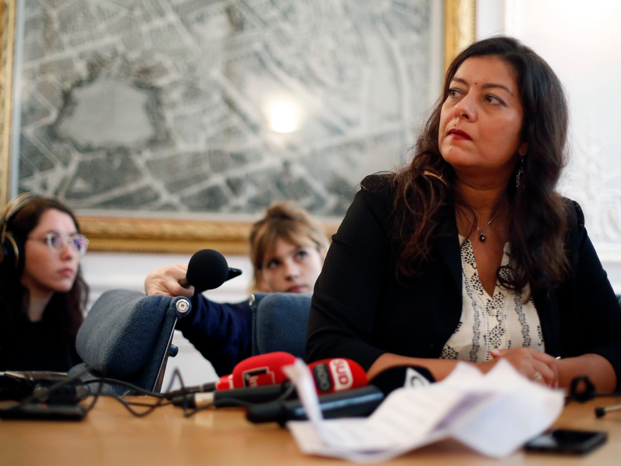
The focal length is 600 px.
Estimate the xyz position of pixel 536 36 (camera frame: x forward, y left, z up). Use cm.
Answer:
(301, -112, 98)

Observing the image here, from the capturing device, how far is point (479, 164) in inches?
53.3

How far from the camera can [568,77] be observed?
3.00 m

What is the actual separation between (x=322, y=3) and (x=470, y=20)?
2.37 feet

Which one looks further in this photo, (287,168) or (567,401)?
(287,168)

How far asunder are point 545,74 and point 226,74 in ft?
5.74

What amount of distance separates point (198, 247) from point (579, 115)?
1971 mm

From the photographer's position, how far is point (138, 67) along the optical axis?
2.76 m

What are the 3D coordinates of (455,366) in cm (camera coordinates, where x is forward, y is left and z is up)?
(92, -22, -20)

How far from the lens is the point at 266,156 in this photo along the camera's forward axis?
113 inches

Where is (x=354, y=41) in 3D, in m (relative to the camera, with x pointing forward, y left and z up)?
(2.92, -0.21, 0.93)

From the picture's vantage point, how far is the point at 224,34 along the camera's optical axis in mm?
2835

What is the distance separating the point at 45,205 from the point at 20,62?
0.88 m

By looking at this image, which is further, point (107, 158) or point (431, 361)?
point (107, 158)

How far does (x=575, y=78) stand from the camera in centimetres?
301

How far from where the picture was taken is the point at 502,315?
4.17ft

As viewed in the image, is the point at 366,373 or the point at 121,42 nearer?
the point at 366,373

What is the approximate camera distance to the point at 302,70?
288cm

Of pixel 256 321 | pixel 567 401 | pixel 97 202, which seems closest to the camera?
pixel 567 401

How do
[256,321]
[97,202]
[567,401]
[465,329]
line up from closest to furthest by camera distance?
[567,401] → [465,329] → [256,321] → [97,202]

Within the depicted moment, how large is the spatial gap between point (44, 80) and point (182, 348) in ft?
4.47

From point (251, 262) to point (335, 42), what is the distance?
124cm

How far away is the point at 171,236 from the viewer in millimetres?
2728
